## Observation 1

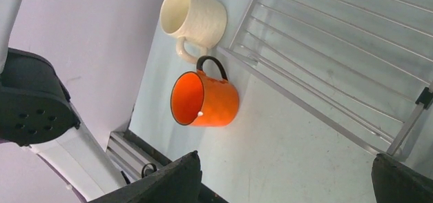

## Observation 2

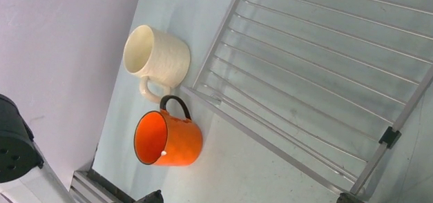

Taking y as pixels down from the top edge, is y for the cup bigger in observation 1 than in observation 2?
no
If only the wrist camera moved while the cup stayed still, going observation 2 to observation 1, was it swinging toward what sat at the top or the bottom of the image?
the bottom
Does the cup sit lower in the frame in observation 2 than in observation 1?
yes
